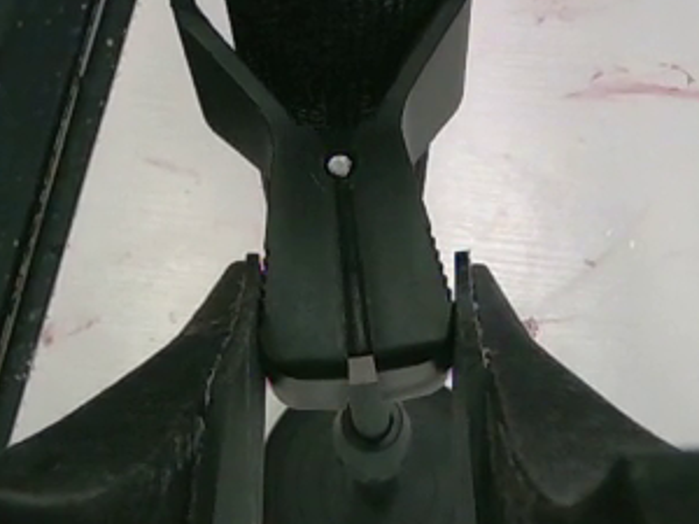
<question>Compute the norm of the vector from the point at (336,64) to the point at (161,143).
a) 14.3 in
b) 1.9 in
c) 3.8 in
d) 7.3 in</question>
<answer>a)</answer>
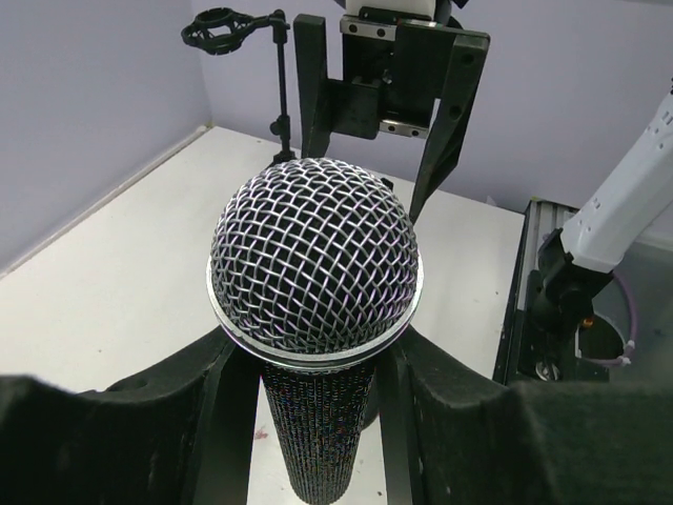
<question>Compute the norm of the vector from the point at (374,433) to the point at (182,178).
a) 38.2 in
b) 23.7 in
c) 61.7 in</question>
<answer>b)</answer>
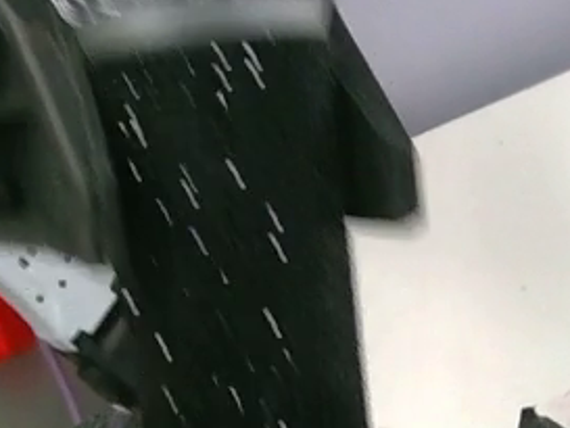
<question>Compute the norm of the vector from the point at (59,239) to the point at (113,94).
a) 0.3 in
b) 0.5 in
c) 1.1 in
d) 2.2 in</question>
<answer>c)</answer>
